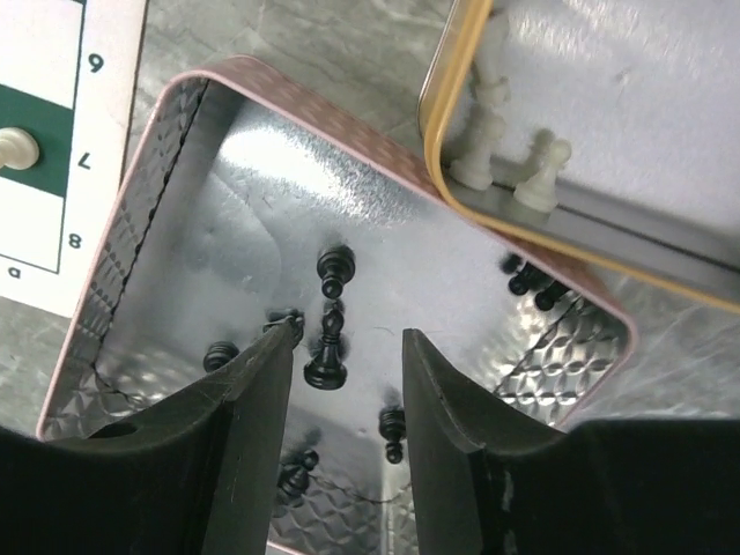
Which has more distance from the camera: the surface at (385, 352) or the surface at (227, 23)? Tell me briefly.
The surface at (385, 352) is further away.
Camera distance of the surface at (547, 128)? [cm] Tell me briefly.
It's about 18.2 centimetres away.
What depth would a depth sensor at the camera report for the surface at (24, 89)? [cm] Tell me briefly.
Roughly 18.2 centimetres.
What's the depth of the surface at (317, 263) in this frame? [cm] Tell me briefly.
I'd estimate 20.8 centimetres.
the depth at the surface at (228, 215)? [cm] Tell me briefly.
Maybe 20.1 centimetres.
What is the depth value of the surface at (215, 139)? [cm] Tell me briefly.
Approximately 18.8 centimetres.
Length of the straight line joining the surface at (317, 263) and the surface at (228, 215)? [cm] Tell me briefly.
Straight line: 4.1 centimetres.
